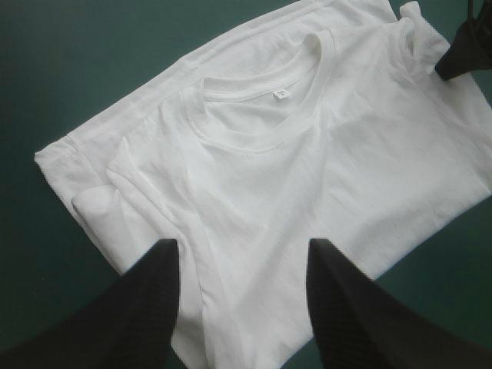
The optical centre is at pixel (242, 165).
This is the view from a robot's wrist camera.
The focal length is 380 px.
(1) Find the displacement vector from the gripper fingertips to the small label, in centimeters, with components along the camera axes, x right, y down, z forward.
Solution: (4.1, -11.1, 30.3)
